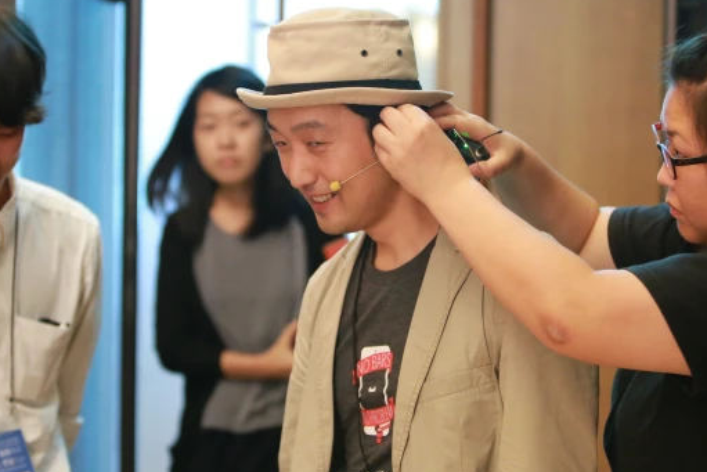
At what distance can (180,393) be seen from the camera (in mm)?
3215

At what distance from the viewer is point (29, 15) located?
9.53 feet

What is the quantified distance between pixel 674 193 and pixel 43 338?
1.33m

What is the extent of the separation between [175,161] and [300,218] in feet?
1.33

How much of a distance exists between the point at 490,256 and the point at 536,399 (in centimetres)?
24

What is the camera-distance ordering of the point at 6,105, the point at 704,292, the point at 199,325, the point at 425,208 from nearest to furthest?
the point at 704,292
the point at 425,208
the point at 6,105
the point at 199,325

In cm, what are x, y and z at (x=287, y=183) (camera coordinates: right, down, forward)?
(-19, -15, 286)

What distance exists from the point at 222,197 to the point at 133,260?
0.44 metres

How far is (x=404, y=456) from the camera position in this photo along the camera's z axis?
146cm

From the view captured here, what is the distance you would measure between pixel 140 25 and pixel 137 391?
113 cm

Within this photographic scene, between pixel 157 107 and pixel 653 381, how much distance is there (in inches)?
85.1

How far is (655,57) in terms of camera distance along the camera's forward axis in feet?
10.3

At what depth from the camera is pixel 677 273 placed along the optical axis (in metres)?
1.27

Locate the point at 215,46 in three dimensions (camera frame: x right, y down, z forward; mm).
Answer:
(-439, -602, 3230)

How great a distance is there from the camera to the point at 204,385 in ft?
9.31

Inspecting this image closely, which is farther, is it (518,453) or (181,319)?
(181,319)

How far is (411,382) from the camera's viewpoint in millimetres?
1472

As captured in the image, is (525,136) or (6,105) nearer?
(6,105)

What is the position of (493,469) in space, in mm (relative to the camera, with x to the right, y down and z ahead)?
(199, 333, 1462)

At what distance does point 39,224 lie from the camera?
86.9 inches

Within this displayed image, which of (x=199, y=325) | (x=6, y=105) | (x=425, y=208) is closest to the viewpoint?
(x=425, y=208)

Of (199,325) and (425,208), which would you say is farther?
(199,325)

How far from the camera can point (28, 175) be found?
2.99 metres
